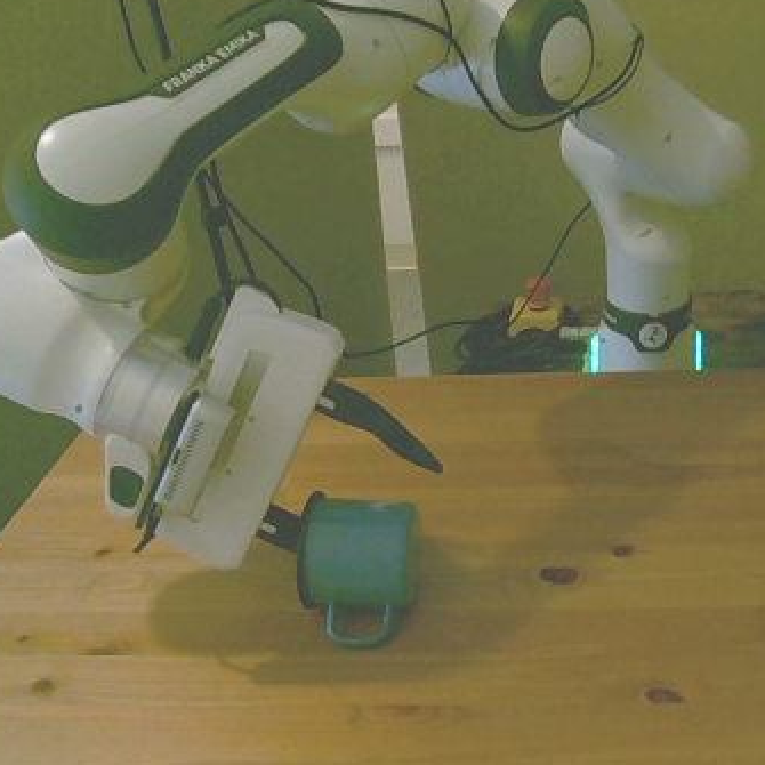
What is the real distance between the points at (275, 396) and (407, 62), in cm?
30.4
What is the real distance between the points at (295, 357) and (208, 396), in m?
0.067
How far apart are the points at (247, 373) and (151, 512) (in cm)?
12.5
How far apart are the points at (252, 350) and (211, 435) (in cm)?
7.0
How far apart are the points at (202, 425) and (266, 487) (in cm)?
6.3
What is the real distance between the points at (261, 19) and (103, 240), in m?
0.199
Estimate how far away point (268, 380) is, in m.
0.604
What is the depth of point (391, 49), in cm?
69.8
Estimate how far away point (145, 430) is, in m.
0.589
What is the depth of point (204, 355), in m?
0.612
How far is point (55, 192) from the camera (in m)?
0.513
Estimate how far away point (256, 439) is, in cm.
61.9
